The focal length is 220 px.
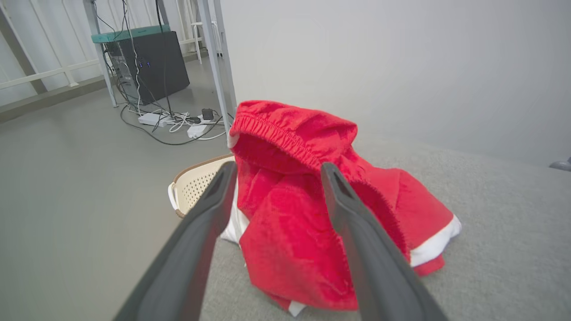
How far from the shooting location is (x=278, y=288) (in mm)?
162

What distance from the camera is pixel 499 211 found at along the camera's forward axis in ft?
0.769

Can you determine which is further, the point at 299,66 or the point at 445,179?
the point at 299,66

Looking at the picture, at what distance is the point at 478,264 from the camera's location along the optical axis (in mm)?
189

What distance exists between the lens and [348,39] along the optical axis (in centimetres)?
59.2

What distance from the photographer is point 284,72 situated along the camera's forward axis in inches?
29.22

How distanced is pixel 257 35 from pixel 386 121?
0.497 metres

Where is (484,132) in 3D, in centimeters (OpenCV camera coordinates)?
(51.1, -5.6, 54.1)

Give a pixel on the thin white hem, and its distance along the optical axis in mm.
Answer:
(435, 242), 183 mm

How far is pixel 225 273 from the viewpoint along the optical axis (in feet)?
0.694

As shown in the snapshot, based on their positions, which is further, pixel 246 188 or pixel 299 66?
pixel 299 66

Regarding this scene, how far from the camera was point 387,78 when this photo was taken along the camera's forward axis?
1.944ft

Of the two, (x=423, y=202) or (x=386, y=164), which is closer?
(x=423, y=202)

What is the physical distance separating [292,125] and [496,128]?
24.39 inches

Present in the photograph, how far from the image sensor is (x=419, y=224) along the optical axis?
19.9 cm

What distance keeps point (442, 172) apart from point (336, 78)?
44.9cm

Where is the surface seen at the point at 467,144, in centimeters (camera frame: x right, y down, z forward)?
(49.2, -2.7, 57.4)

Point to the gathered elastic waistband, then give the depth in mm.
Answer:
(277, 129), 189 mm
